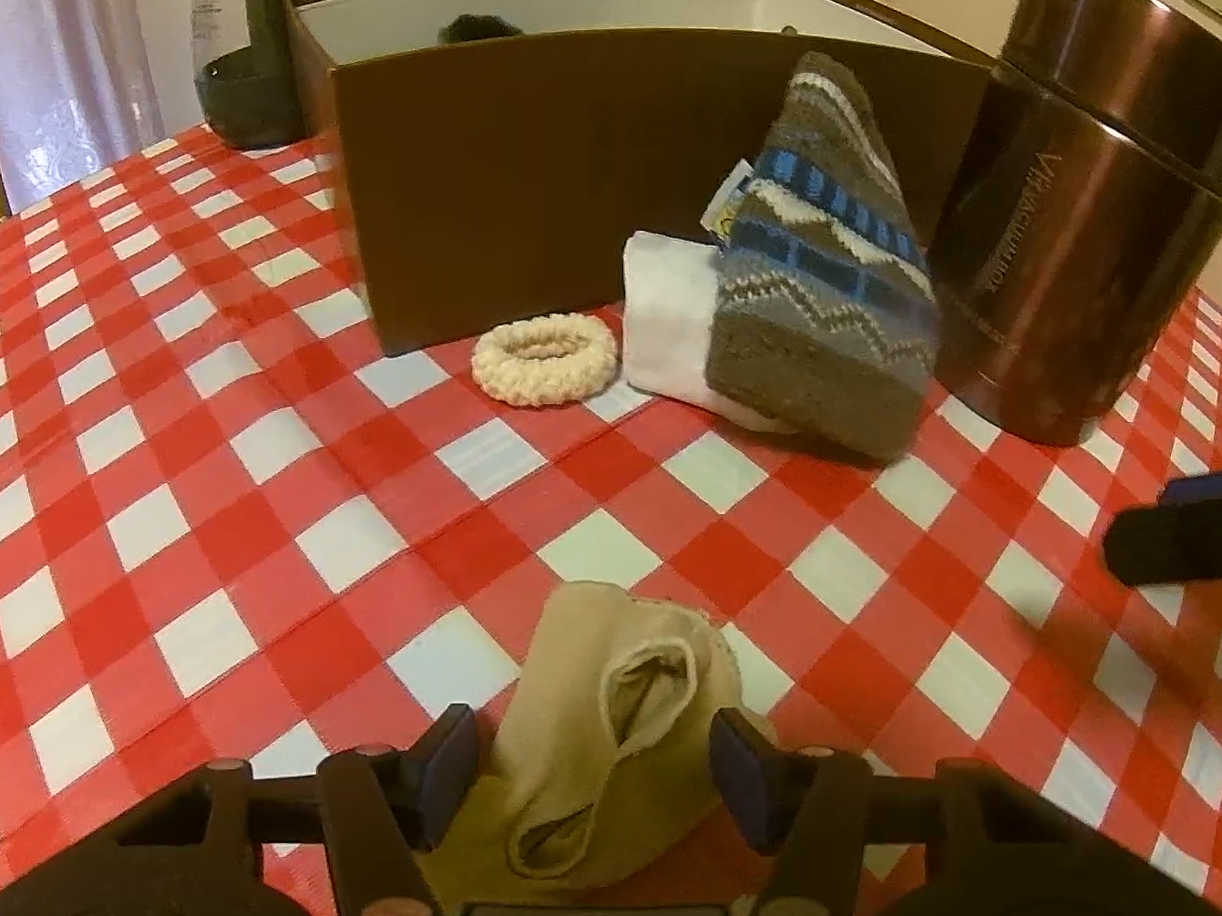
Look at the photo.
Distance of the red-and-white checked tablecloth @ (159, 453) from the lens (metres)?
roughly 0.213 m
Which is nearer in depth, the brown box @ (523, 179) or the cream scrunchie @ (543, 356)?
the brown box
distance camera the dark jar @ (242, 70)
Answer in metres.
roughly 0.314 m
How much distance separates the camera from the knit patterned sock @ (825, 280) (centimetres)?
roughly 20.3 cm
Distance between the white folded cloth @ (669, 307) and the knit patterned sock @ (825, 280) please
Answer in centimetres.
roughly 5.5 cm
